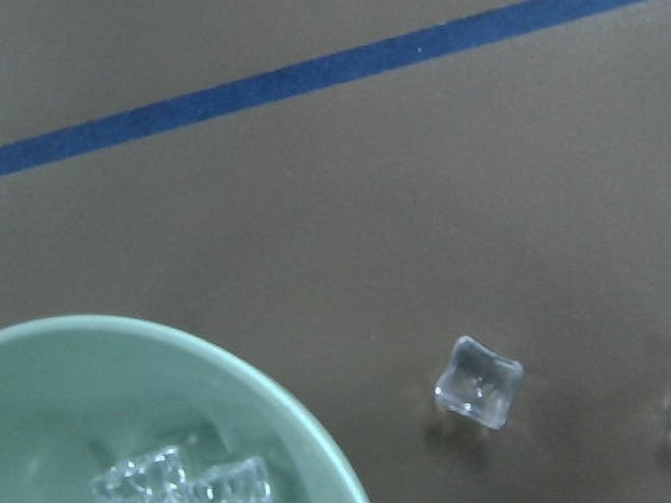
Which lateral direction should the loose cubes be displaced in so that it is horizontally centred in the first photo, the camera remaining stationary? left
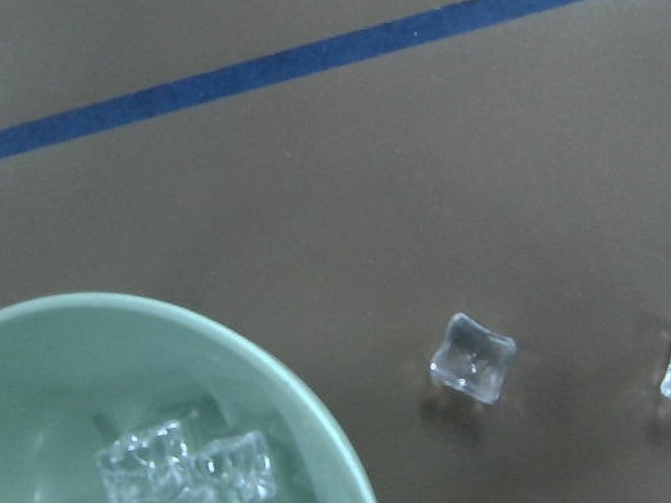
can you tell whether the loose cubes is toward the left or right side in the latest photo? right
